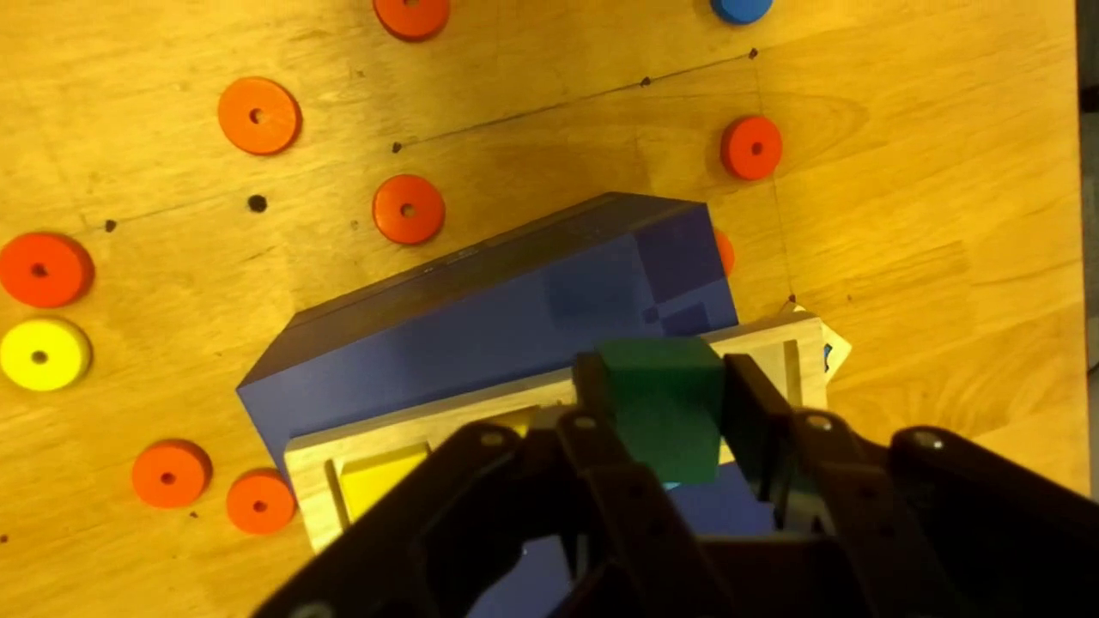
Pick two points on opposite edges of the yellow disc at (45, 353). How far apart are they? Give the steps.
True size: about 3.7 cm
Edges: (45, 318), (45, 390)
Size in the image = 390 - 318 = 72 px
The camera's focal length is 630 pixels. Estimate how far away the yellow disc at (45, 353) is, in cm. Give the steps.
Distance from the camera = focal length * true size / size in the image = 630 * 3.7 / 72 = 32.4 cm
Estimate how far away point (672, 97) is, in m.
0.362
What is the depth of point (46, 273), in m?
0.309
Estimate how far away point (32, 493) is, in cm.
33.3
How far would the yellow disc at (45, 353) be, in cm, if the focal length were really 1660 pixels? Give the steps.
Distance from the camera = focal length * true size / size in the image = 1660 * 3.7 / 72 = 85.3 cm
